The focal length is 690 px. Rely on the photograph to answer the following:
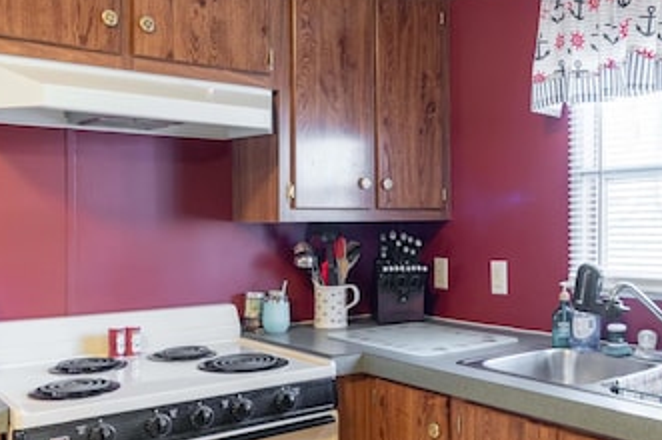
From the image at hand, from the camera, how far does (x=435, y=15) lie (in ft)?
9.01

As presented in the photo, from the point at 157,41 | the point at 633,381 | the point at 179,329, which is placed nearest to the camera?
the point at 633,381

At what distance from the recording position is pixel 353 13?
8.12 ft

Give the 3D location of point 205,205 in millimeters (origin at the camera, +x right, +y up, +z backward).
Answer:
(-437, 55, -2553)

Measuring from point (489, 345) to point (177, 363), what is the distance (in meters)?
0.98

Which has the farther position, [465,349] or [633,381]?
[465,349]

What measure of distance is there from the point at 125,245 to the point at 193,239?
23 cm

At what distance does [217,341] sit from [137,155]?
2.26 feet

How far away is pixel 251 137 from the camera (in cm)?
246

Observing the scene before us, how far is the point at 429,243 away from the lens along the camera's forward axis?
2.94m

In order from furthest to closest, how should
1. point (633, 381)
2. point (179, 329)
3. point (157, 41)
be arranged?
point (179, 329) > point (157, 41) > point (633, 381)

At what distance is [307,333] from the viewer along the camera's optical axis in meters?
2.53

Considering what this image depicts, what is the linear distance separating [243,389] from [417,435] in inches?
19.8

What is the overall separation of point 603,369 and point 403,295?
0.92 meters

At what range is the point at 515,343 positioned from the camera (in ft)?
7.47

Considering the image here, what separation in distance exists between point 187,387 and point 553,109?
147 cm

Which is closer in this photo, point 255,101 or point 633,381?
point 633,381

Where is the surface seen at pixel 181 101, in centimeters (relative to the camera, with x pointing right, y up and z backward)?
(-41, 34, -203)

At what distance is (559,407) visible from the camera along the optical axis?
1.53 m

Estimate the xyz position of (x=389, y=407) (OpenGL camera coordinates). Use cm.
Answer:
(18, -55, -205)

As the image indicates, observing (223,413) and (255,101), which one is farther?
(255,101)

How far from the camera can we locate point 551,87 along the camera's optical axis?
2300mm

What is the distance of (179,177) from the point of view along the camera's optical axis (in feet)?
8.21
